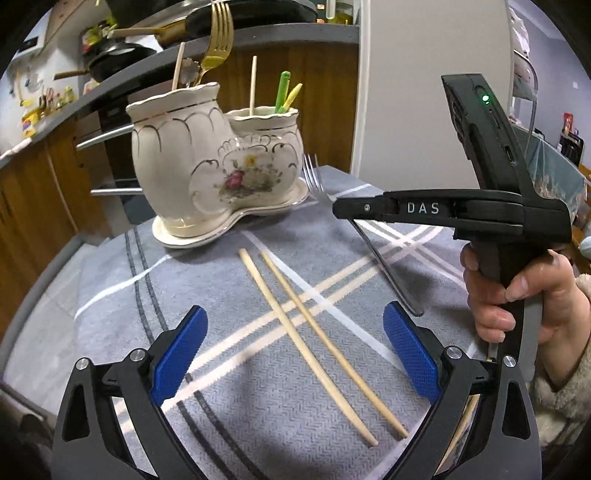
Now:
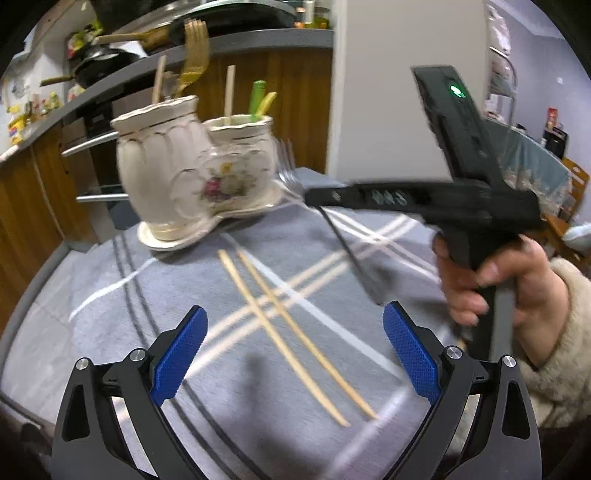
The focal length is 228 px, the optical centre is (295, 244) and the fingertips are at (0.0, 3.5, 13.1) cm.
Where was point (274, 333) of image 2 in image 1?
[300, 342]
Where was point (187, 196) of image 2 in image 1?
[206, 190]
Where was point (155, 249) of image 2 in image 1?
[169, 246]
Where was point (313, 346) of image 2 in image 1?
[341, 357]
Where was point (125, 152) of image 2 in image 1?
[140, 140]
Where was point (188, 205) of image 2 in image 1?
[207, 200]
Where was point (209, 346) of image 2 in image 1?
[227, 354]
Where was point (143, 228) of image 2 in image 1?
[158, 223]
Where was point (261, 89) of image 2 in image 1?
[286, 80]
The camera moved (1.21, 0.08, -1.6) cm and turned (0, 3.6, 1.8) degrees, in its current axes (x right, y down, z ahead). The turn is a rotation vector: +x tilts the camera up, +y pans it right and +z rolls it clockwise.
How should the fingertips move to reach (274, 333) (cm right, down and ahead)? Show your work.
Same point in image 1: (300, 342)
Lens distortion: too large to triangulate
Depth by eye: about 16.2 cm
Right of the camera: about -1.6 cm
Down from the camera: about 6.7 cm
Offset = (right, down, depth) - fingertips = (-1.6, 6.7, 16.2) - (0.0, 3.5, 13.1) = (-1.6, 3.2, 3.1) cm
If I closed now, would that point be between the fingertips? no
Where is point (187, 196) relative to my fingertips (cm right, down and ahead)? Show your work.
Same point in image 1: (206, 190)
Lens distortion: too large to triangulate
Depth by eye: about 18.9 cm
Right of the camera: about -10.0 cm
Down from the camera: about -4.4 cm
Offset = (right, down, depth) - fingertips = (-10.0, -4.4, 18.9) - (0.0, 3.5, 13.1) = (-10.0, -7.9, 5.8) cm
If I closed now, would that point be between the fingertips? no
